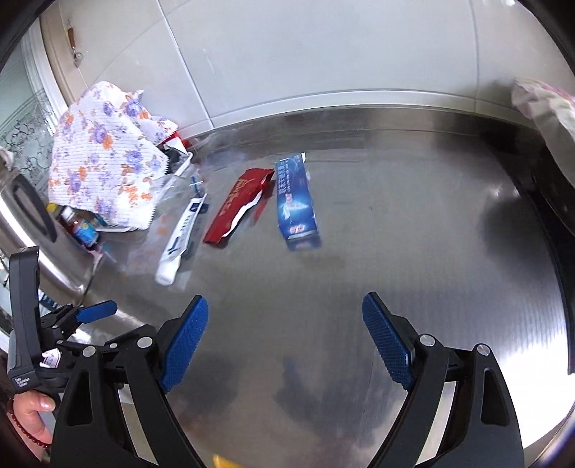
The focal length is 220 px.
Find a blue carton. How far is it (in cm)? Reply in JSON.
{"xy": [296, 216], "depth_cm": 23.0}
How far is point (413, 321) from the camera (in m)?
0.155
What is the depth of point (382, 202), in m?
0.247
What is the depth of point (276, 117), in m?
0.404
